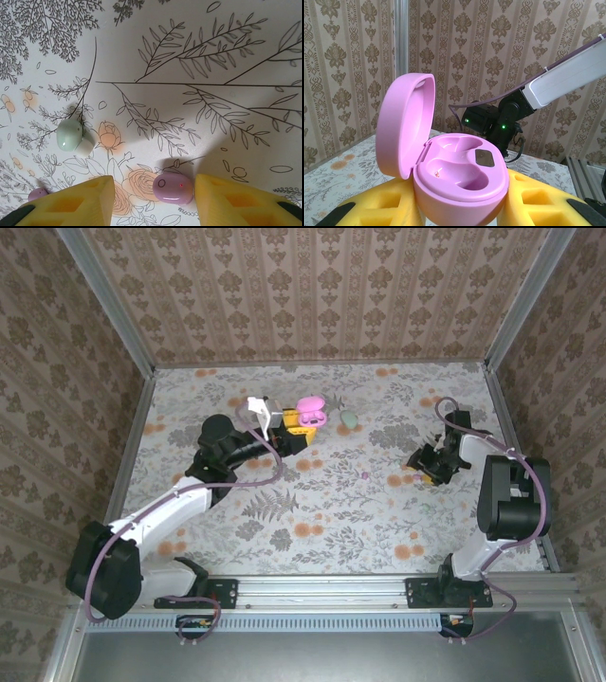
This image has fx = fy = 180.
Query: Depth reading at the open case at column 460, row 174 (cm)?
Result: about 8.0 cm
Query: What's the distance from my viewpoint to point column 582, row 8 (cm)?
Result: about 53.9 cm
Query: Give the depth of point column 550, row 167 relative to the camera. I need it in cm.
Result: about 61.9 cm
